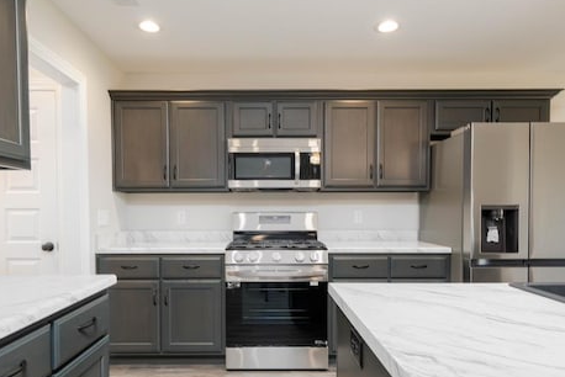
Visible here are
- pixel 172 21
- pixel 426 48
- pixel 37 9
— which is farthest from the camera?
pixel 426 48

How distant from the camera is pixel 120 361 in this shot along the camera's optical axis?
2677 millimetres

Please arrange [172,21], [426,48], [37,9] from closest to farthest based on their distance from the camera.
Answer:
[37,9] → [172,21] → [426,48]

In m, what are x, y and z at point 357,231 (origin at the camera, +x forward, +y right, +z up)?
(3.36, 0.69, -0.41)

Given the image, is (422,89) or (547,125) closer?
(547,125)

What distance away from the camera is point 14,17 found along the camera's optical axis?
4.63 ft

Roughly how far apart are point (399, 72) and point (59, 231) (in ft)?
10.3

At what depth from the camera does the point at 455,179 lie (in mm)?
2705

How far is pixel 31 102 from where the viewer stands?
271cm

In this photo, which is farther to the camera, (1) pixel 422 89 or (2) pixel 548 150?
(1) pixel 422 89

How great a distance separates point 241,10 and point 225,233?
1834mm

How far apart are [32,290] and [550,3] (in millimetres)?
3116

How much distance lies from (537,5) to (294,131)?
1.75 meters

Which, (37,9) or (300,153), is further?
(300,153)

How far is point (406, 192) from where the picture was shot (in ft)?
11.0

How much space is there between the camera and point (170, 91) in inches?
119

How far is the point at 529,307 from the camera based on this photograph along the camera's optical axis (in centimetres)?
104

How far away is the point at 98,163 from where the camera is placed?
8.94ft

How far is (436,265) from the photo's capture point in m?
2.76

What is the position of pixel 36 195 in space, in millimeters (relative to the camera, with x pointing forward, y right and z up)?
(2677, -1885, -57)

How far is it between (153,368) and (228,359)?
59 centimetres

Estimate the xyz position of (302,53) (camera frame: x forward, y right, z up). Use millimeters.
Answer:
(2986, 157, 1074)

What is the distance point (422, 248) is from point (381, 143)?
93 cm
